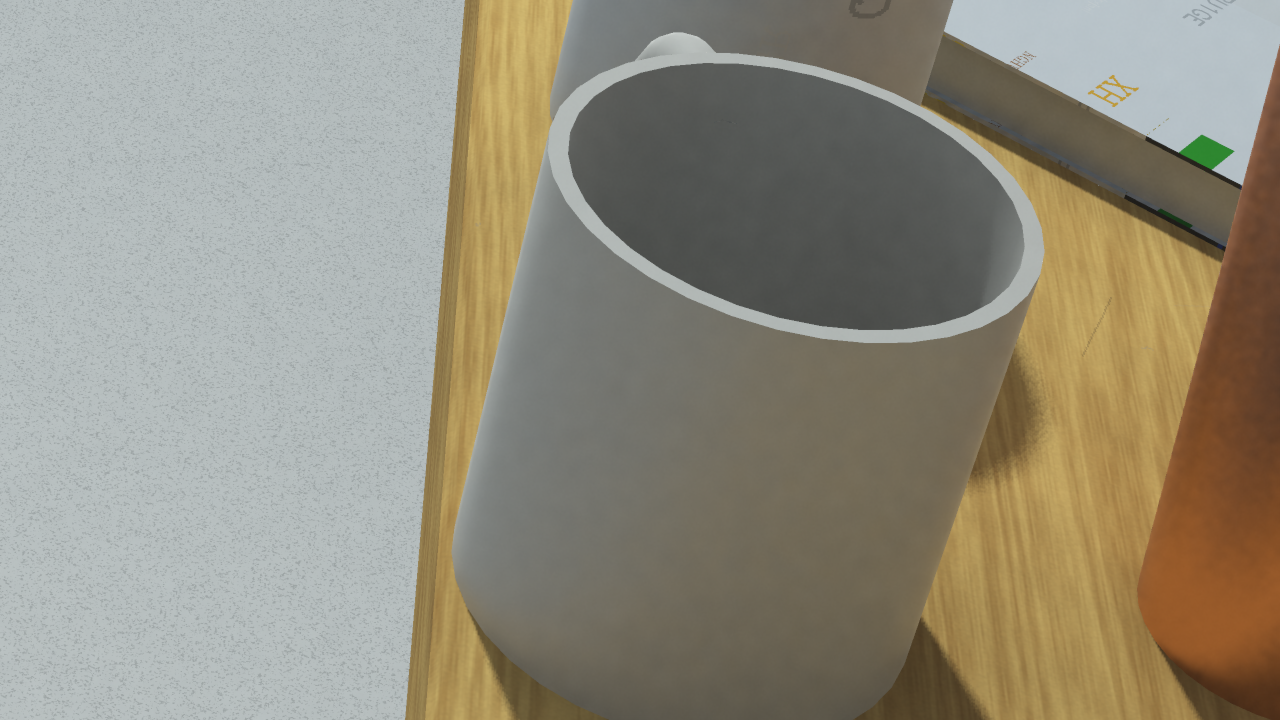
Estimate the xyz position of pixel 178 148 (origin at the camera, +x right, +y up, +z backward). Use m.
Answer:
(-0.299, 0.137, -2.175)

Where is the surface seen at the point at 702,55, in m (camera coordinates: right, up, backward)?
(0.010, 0.047, -0.516)

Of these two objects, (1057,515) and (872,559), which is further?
(1057,515)

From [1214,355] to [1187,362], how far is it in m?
0.097

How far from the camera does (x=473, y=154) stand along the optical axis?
625mm

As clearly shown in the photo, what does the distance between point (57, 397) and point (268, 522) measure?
0.153 meters

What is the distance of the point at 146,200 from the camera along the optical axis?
2119 mm

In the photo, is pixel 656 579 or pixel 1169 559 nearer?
pixel 656 579

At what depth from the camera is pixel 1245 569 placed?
0.525 metres

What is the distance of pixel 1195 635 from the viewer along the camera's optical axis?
539 millimetres

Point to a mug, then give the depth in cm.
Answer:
(721, 431), 47.1 cm

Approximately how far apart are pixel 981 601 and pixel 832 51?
0.104 m

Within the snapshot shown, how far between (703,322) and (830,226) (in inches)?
2.94

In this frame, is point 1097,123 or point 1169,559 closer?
point 1169,559

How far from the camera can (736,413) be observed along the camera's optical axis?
0.469 metres

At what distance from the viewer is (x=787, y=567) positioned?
0.485 metres

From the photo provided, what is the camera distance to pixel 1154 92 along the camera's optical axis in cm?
66.8

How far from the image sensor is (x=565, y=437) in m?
0.485
